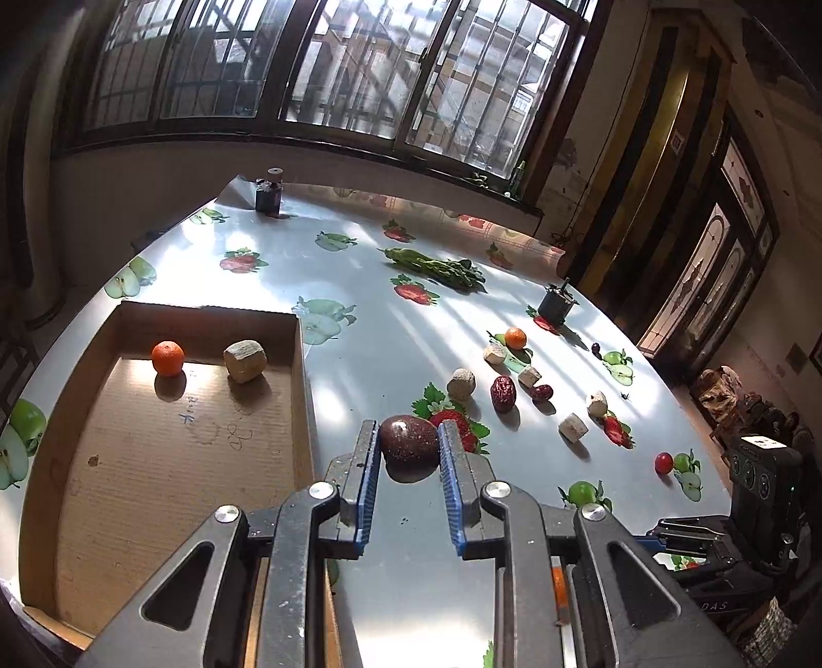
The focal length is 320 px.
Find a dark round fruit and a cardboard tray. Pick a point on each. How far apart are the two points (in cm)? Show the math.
Dark round fruit: pixel (409, 443), depth ≈ 11.0 cm
Cardboard tray: pixel (298, 391), depth ≈ 23.5 cm
Offset in the image plane ≈ 8.7 cm
Depth offset = 23.5 - 11.0 = 12.5 cm
Distance = sqrt(offset in the image plane^2 + depth offset^2) = sqrt(8.7^2 + 12.5^2) = 15.2 cm
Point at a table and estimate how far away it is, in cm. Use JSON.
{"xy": [360, 370], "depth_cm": 31.1}
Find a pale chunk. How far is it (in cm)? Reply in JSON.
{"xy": [245, 353], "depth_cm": 23.6}
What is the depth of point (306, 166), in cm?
109.3
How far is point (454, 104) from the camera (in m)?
1.118
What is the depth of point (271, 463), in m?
0.202
